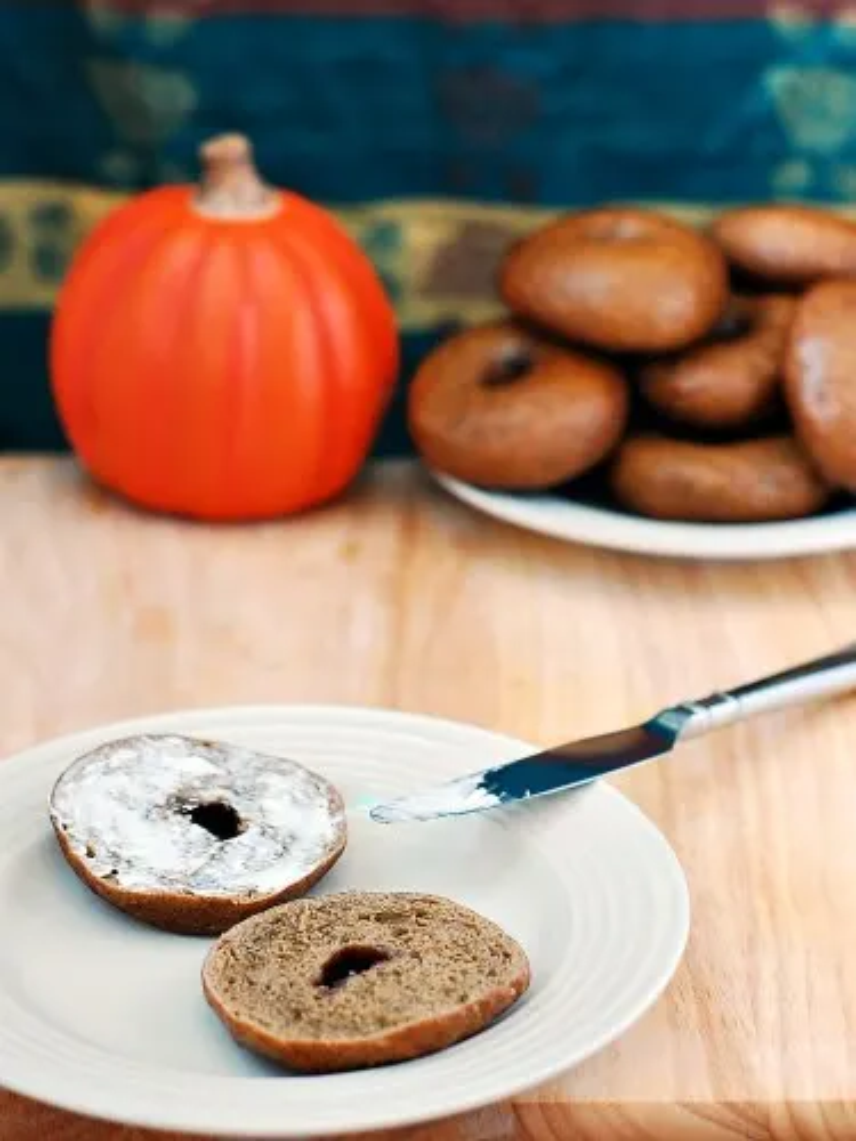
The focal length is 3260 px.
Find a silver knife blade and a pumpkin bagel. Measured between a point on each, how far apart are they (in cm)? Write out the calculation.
Silver knife blade: at (537, 772), depth ≈ 109.7 cm
Pumpkin bagel: at (617, 279), depth ≈ 136.2 cm
Gap across the image ≈ 19.4 cm
Depth gap = 136.2 - 109.7 = 26.5 cm
Total distance = √(gap across the image² + depth gap²) = √(19.4² + 26.5²) = 32.8 cm
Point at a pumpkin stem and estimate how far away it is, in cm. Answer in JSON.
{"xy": [233, 181], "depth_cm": 141.7}
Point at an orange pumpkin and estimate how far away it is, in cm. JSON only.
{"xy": [224, 350], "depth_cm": 139.4}
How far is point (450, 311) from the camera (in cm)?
162.1
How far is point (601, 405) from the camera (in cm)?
136.0
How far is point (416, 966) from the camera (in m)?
0.989
